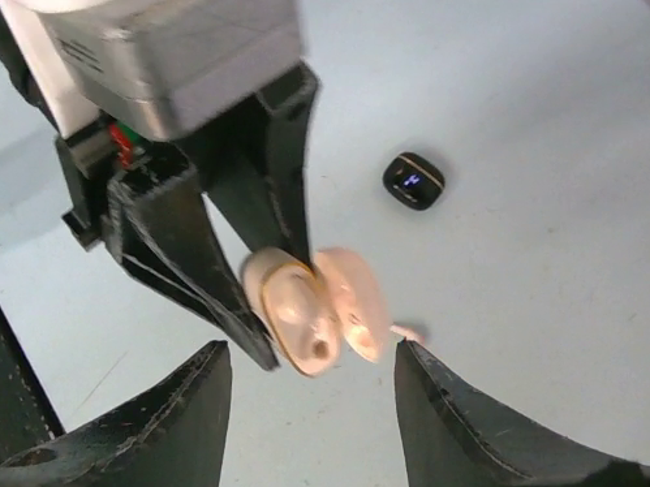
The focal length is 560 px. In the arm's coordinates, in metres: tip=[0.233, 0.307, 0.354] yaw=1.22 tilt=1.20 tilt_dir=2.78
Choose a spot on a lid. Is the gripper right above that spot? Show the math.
Lid: at (357, 300)
Spot straight below the gripper: (301, 430)
Gap right in the picture ≈ 0.017 m
Gap up in the picture ≈ 0.026 m
Picture right, in the arm's axes = (cos(yaw), sin(yaw)) = (cos(1.22), sin(1.22)) = (0.344, 0.939)
Picture up, in the arm's axes = (-sin(yaw), cos(yaw)) = (-0.939, 0.344)
Move = gap right * picture right + gap up * picture up = 0.017 * (0.344, 0.939) + 0.026 * (-0.939, 0.344) = (-0.019, 0.025) m
Target = tip + move = (0.233, 0.307) + (-0.019, 0.025) = (0.214, 0.332) m
Length of the move = sqrt((-0.019)^2 + 0.025^2) = 0.031 m
Lined up (within 0.02 m)? 0.031 >= 0.02, so no
